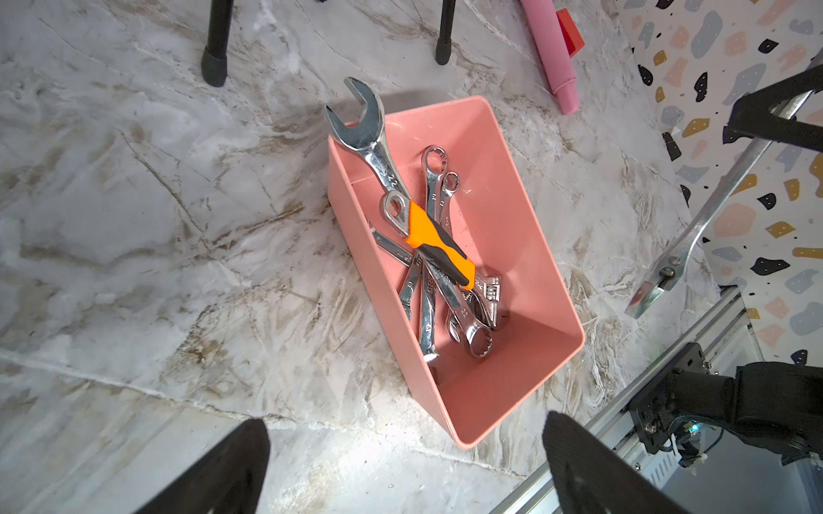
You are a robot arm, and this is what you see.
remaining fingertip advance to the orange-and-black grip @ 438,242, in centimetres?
14.2
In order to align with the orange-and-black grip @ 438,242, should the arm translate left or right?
right
